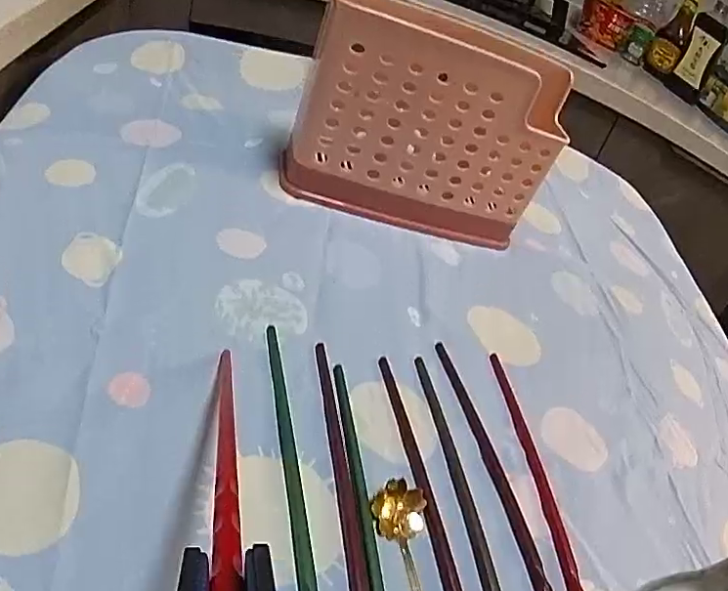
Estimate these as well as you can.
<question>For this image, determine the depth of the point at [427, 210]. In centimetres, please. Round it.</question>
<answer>43</answer>
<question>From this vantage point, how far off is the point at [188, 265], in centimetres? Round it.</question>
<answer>33</answer>
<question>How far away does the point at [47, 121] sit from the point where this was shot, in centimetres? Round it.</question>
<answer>40</answer>
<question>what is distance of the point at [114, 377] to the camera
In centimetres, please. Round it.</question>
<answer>26</answer>
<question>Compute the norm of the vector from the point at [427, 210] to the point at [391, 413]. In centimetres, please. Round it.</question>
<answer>18</answer>
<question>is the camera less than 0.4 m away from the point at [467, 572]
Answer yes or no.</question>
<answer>Yes</answer>
